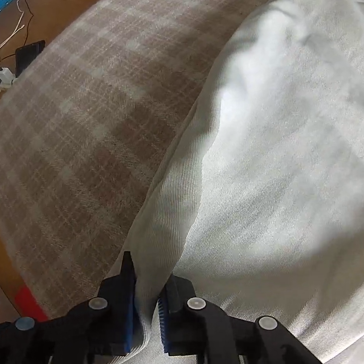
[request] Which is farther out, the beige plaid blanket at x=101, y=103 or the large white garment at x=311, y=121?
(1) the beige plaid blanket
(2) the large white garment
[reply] 1
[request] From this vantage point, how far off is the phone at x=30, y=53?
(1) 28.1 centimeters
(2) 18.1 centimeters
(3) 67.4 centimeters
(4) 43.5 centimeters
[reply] 4
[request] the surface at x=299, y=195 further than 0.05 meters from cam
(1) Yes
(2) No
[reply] 1
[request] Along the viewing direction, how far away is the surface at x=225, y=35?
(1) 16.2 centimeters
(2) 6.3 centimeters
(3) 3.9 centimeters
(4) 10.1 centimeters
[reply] 1
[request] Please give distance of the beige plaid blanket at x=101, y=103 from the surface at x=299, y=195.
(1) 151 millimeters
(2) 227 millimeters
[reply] 1
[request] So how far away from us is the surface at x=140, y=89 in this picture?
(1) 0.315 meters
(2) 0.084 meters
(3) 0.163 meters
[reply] 3
